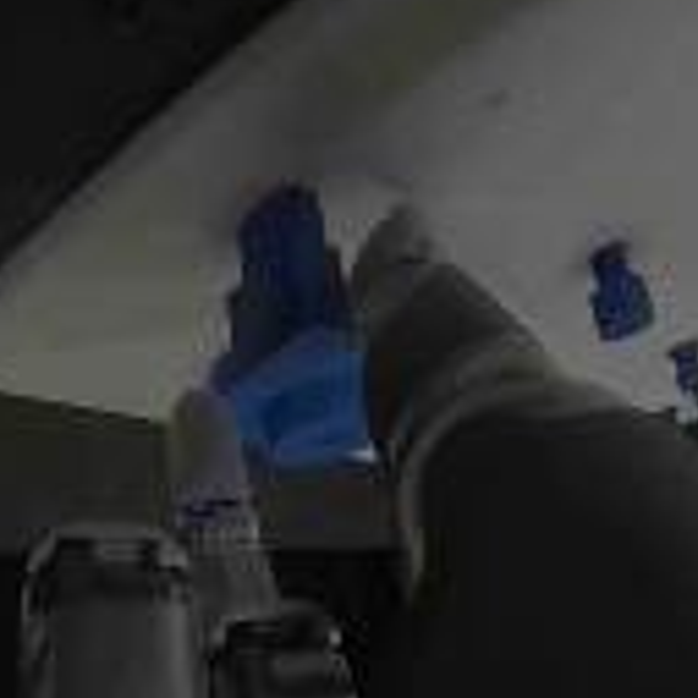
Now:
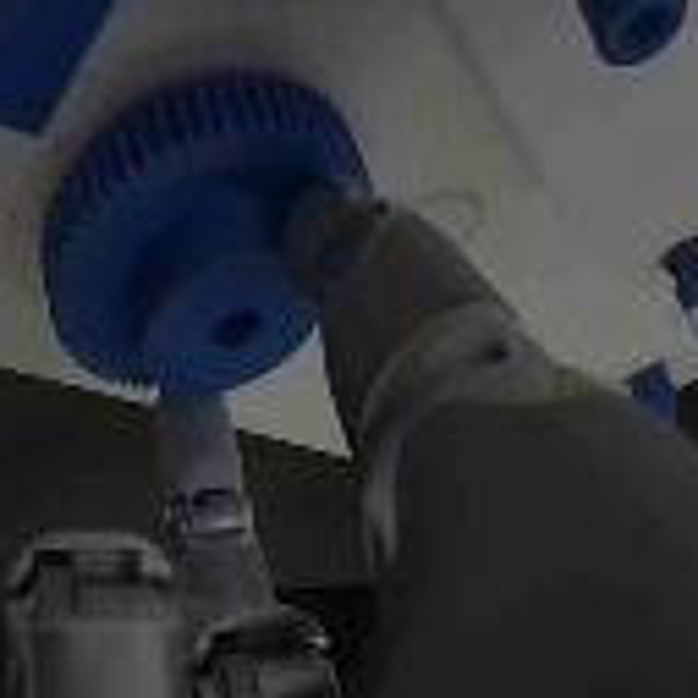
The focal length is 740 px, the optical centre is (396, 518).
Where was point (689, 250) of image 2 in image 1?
[690, 348]
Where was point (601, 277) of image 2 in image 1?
[619, 363]
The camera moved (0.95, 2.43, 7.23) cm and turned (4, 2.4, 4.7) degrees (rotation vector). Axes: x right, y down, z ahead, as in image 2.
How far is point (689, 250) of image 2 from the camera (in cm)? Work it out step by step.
Match in image 1: (690, 348)
Lens distortion: too large to triangulate
Depth by eye ~ 21.7 cm
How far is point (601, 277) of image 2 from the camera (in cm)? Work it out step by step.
Match in image 1: (619, 363)
Lens distortion: too large to triangulate
Depth by eye ~ 22.3 cm
